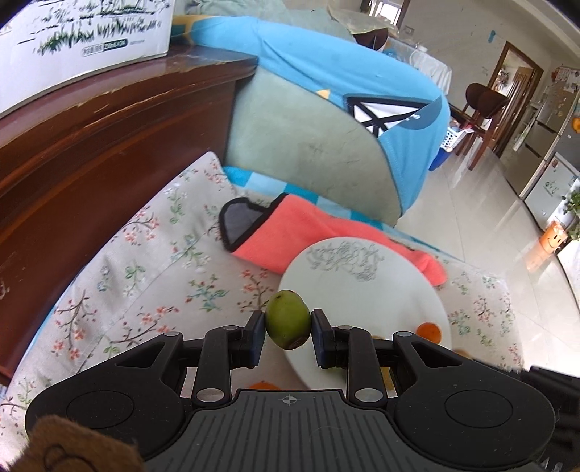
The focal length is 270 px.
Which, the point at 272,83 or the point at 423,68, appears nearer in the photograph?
the point at 272,83

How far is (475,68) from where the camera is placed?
2.826m

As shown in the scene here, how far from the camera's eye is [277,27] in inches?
11.52

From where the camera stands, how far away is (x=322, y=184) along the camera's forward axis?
0.424 meters

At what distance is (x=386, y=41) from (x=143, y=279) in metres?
2.225

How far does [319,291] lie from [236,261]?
0.094 metres

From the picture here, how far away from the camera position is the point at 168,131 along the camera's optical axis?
250 mm

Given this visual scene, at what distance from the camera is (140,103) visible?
0.563 feet

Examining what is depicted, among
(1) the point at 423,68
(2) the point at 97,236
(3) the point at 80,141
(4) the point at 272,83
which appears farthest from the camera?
(1) the point at 423,68

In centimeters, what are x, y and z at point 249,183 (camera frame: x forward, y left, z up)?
(39.8, 6.2, 10.3)

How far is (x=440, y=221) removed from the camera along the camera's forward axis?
115.9 cm

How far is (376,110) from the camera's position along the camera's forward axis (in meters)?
0.318

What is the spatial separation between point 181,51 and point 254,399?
0.393 m

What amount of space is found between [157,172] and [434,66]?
2.434 metres

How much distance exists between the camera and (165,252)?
0.261m

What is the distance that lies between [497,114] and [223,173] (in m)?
2.453

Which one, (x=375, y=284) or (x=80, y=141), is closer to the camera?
(x=80, y=141)

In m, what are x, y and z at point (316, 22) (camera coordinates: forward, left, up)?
(0.881, -0.113, 1.015)

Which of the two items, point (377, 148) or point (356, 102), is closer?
point (356, 102)

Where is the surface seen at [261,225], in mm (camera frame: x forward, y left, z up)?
(281, 31, 27)

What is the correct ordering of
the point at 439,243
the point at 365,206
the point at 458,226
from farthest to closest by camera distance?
the point at 458,226 → the point at 439,243 → the point at 365,206

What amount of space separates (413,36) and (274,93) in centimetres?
446.3

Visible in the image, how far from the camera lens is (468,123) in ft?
4.635
